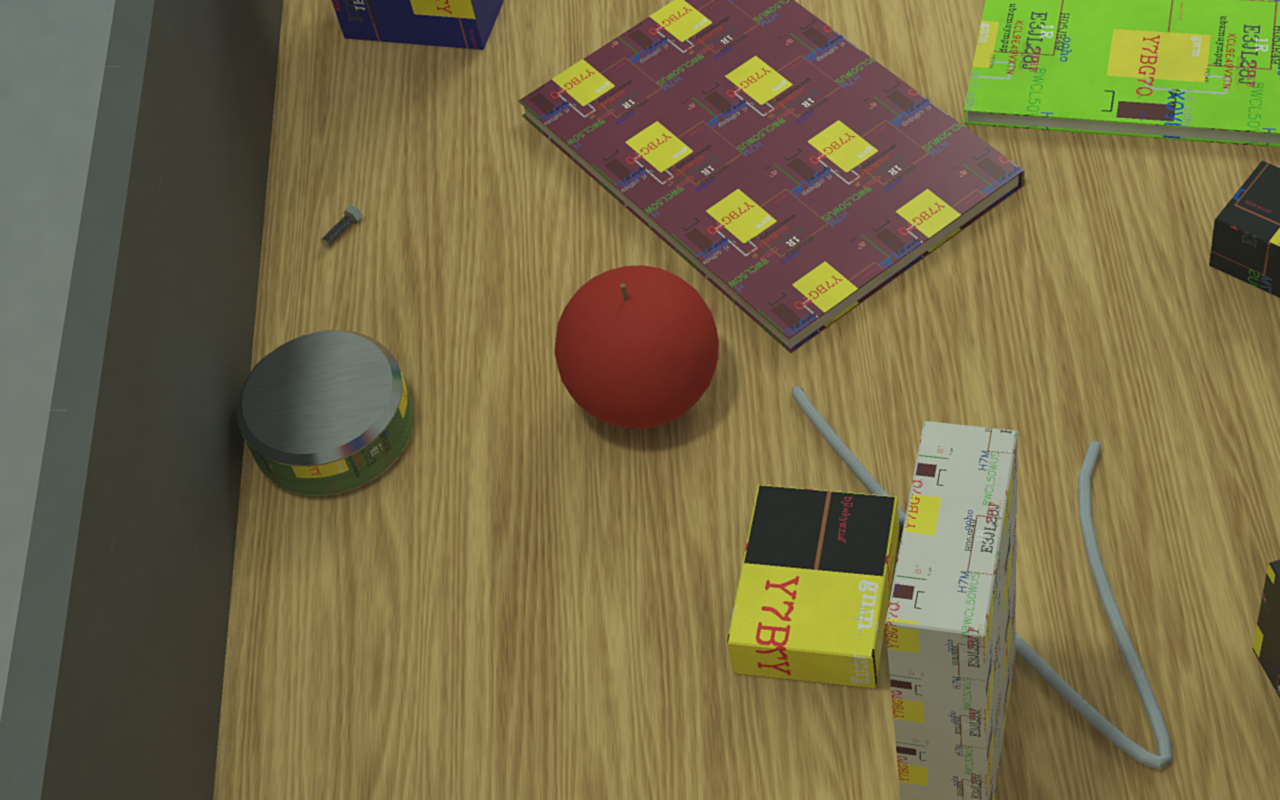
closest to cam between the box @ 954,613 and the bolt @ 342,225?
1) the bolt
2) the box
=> 2)
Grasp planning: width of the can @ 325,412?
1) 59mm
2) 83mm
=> 2)
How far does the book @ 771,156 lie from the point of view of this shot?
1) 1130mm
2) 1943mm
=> 1)
